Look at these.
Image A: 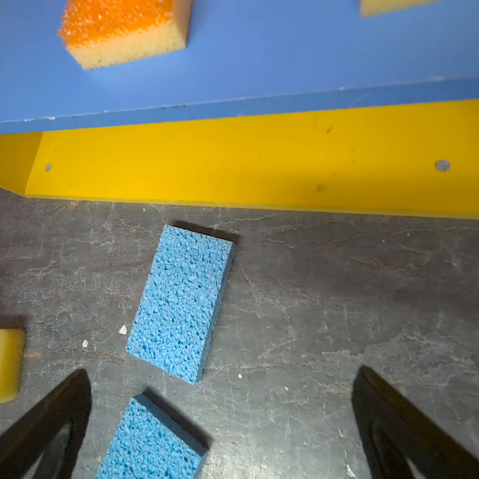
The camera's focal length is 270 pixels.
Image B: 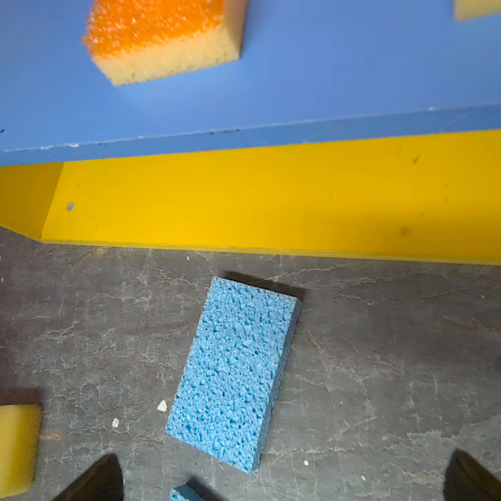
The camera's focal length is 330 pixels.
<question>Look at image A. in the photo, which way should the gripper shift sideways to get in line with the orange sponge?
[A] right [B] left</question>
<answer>B</answer>
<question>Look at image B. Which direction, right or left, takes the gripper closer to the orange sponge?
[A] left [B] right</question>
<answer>A</answer>
